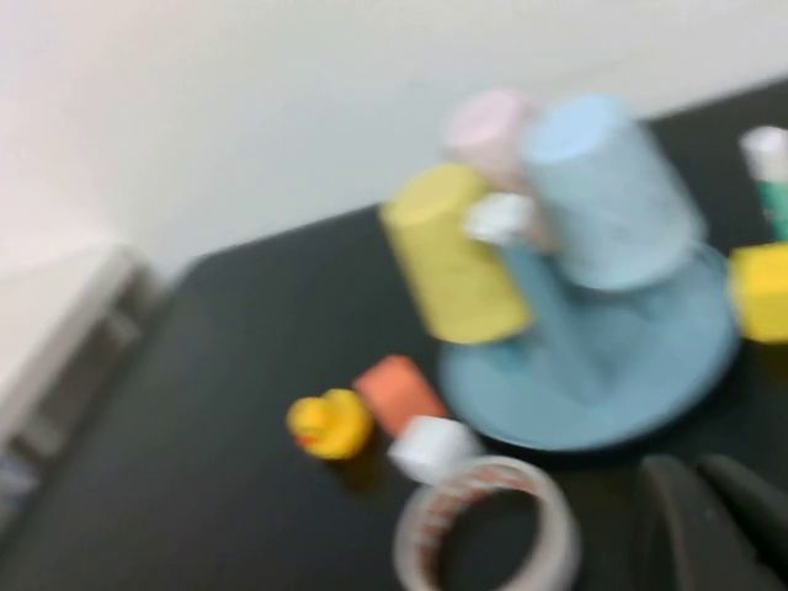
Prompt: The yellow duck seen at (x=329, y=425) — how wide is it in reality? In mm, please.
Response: 48 millimetres, roughly.

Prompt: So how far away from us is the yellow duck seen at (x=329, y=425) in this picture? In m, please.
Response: Looks like 0.456 metres.

